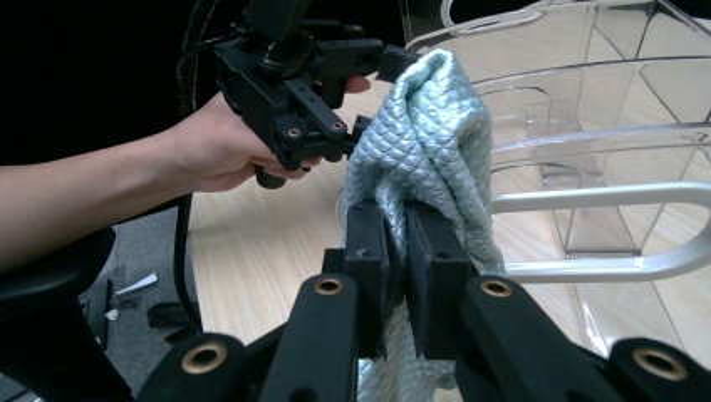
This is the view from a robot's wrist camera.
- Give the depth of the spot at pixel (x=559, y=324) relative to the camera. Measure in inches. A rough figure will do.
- 8 inches.
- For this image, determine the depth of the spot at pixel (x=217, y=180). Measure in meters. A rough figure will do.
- 0.26 meters.
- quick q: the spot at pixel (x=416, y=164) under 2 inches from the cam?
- No.
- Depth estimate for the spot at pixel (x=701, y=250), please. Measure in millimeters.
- 133 millimeters.
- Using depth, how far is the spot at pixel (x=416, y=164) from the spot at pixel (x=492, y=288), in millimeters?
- 33 millimeters.
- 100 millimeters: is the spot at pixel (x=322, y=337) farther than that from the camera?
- No.
